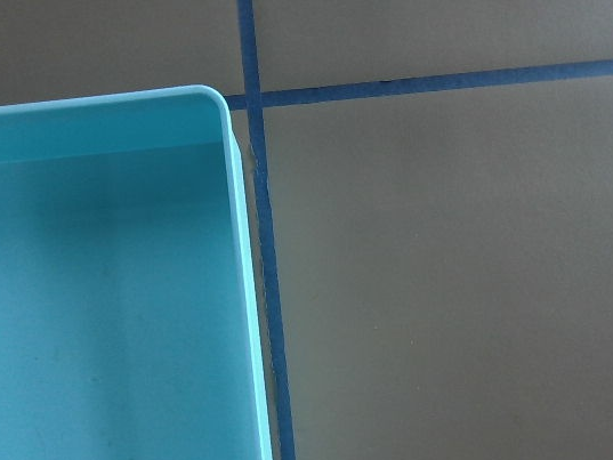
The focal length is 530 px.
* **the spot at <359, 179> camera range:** 0.36 m.
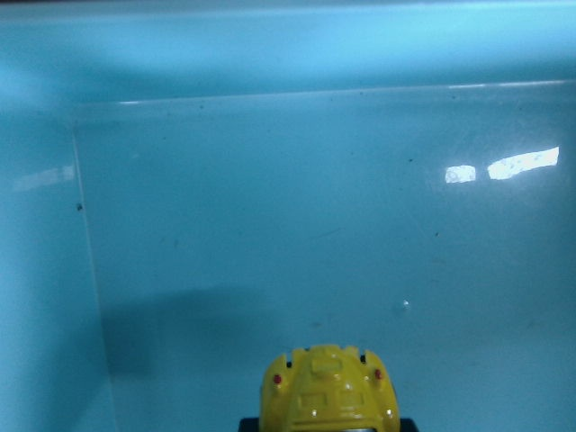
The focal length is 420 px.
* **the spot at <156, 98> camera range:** 0.18 m.
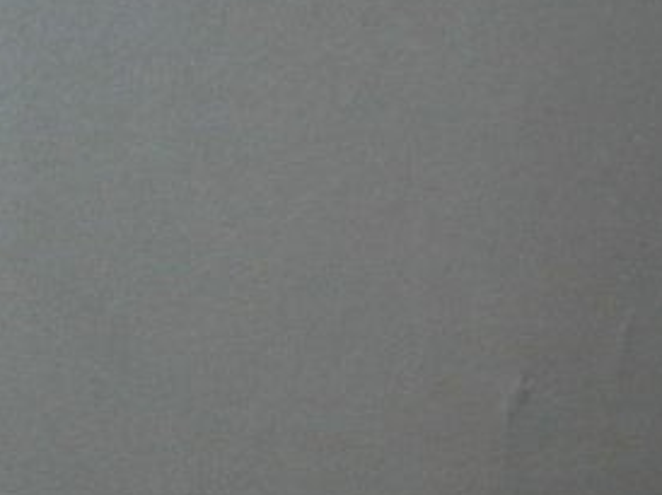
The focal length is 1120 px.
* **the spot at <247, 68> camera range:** 0.20 m.
